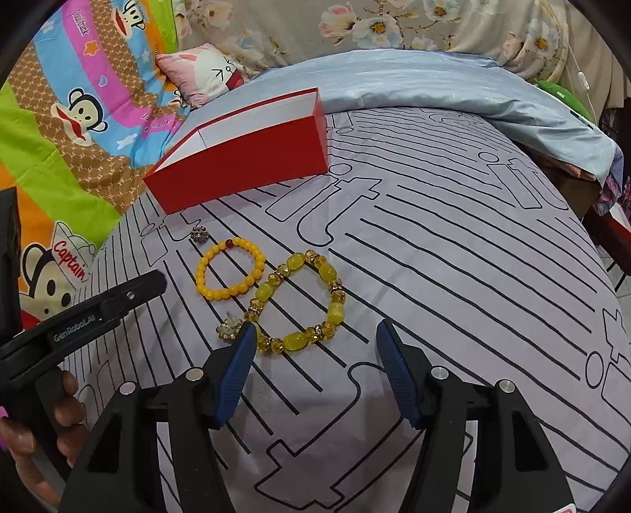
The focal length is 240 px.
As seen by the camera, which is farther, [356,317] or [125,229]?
[125,229]

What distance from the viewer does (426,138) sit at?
25.6cm

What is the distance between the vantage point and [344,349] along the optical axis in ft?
0.428

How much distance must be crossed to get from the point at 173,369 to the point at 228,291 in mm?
73

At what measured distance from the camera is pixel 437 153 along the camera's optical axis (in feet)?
0.751

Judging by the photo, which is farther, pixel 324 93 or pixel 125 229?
pixel 324 93

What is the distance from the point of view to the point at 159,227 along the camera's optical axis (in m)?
0.269

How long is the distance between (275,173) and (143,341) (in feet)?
0.690

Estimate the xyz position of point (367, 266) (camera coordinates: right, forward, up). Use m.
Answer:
(0.034, 0.161, -0.001)

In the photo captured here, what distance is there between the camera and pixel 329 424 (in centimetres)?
10.6

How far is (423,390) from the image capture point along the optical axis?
0.068 m

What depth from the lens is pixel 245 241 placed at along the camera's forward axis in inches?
7.96

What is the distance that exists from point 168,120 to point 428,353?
2.620 feet

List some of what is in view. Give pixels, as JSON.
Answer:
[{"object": "chunky yellow glass-bead bracelet", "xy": [300, 300]}, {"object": "small yellow round-bead bracelet", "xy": [231, 272]}]

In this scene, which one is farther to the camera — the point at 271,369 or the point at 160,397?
the point at 271,369

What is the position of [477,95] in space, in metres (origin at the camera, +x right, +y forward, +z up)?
(0.298, 0.295, 0.314)

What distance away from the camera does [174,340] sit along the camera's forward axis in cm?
15.9

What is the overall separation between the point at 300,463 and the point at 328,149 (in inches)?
12.25
